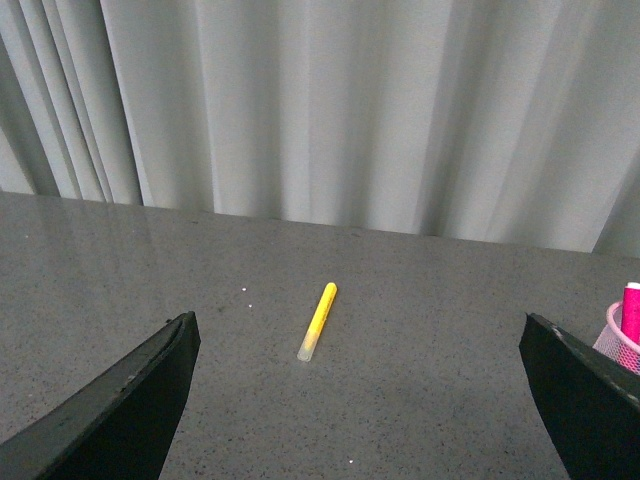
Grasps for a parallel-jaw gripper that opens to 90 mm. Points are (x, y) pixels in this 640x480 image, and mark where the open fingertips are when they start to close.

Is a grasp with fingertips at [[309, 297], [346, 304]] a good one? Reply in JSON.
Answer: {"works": true}

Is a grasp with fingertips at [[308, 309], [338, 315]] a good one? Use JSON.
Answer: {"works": true}

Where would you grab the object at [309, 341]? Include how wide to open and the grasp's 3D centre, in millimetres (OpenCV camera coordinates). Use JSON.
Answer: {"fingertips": [[308, 312], [335, 319]], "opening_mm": 35, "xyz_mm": [3, 87, 500]}

